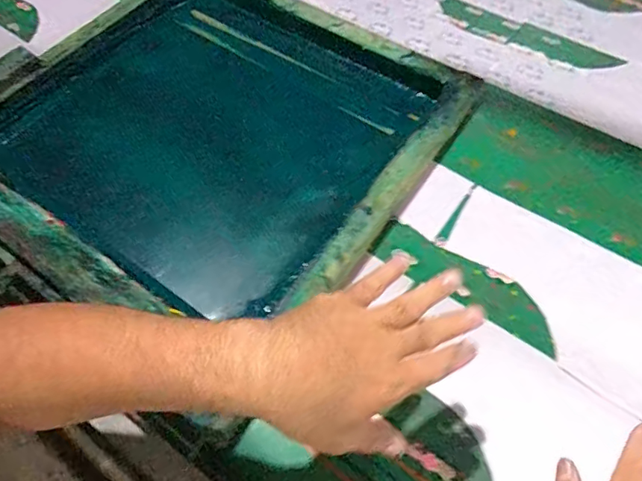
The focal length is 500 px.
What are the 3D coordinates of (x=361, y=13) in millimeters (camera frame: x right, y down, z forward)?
(76, -434, 930)

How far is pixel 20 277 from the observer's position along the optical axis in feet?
1.942

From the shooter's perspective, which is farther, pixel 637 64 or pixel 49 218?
pixel 637 64

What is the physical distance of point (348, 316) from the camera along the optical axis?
1.238 feet

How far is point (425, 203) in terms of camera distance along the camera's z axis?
2.391 feet

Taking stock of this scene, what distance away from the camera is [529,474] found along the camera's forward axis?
563 millimetres

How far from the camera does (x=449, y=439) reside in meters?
0.571

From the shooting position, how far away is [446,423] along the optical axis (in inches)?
22.76

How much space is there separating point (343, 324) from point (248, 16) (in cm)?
71.8

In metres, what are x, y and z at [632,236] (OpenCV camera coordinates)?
(0.426, -0.007, 0.714)

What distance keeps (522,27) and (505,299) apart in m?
0.564

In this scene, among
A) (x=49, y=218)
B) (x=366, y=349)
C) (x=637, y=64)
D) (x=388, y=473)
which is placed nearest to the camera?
(x=366, y=349)

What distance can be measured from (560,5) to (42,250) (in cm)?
99.7

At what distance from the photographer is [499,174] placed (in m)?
0.757

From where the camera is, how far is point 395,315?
39.6 centimetres

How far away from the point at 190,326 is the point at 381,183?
15.89 inches

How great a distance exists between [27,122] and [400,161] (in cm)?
57.7

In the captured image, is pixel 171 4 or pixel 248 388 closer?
pixel 248 388

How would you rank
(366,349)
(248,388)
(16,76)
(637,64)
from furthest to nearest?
(637,64)
(16,76)
(366,349)
(248,388)

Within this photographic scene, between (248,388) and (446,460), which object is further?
(446,460)

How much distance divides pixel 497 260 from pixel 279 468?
382mm

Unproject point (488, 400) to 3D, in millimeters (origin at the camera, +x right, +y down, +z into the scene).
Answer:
(192, 184, 602)

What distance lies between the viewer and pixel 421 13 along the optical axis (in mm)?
942
